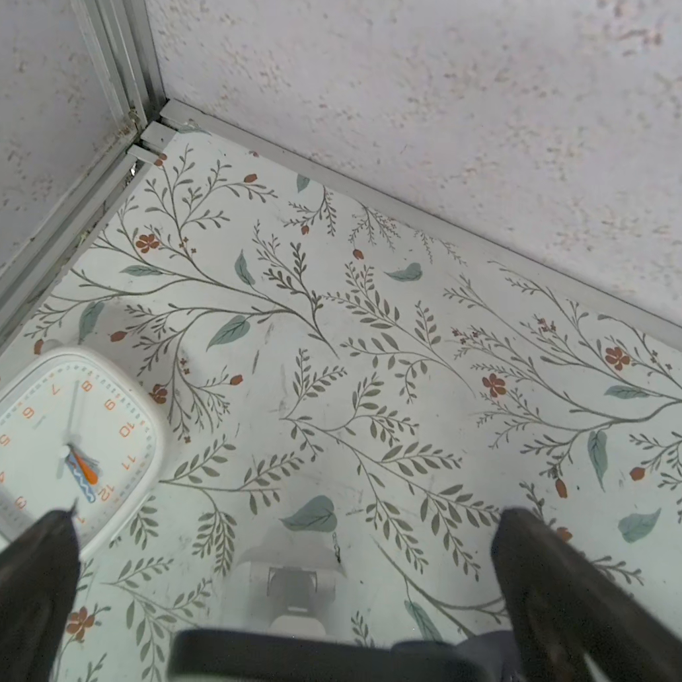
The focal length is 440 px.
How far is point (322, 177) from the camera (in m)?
0.359
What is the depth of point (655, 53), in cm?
21.3
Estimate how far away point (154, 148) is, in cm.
37.8
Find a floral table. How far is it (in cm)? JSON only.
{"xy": [383, 336], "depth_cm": 30.2}
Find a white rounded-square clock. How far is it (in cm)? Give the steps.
Pixel: (57, 439)
Edges: (0, 396), (123, 527)
Apparent span = sqrt((123 - 0)^2 + (527 - 396)^2) = 180 px
Real span ≈ 9.2 cm
Distance = focal length * real span / apparent span = 440 * 9.2 / 180 = 22.5 cm
